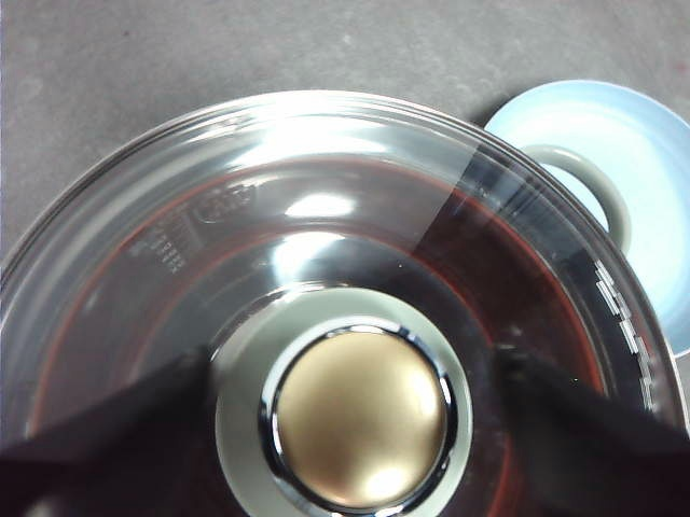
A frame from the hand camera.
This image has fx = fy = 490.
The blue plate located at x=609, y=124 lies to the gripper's right.
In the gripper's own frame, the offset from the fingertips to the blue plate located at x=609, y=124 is 20 centimetres right, 4 centimetres up and 28 centimetres forward.
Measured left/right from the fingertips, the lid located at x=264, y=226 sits 3 centimetres left.
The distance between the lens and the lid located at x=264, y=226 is 18 centimetres.
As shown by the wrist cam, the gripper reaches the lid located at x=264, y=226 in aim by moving up.
